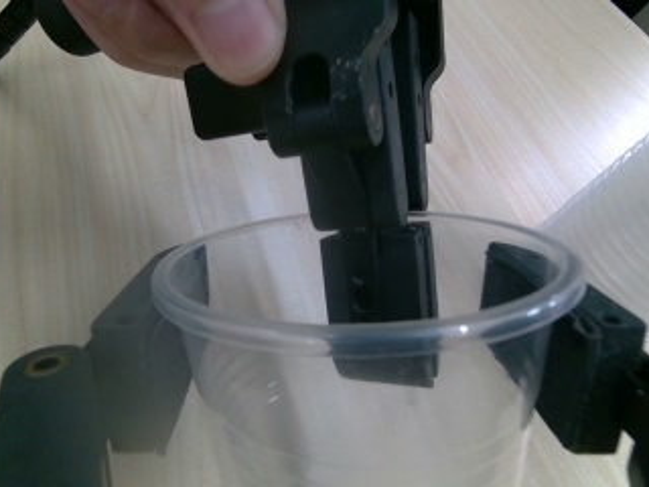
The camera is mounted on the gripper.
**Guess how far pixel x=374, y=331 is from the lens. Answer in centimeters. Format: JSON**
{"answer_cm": 6.3}

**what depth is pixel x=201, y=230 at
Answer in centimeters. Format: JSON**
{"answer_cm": 19.8}

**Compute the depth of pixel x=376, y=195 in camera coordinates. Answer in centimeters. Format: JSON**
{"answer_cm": 9.2}

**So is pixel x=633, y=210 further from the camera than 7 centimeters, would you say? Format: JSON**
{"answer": true}

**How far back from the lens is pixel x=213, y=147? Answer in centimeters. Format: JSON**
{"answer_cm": 22.7}

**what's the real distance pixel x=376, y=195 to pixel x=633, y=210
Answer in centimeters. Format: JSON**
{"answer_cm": 12.8}

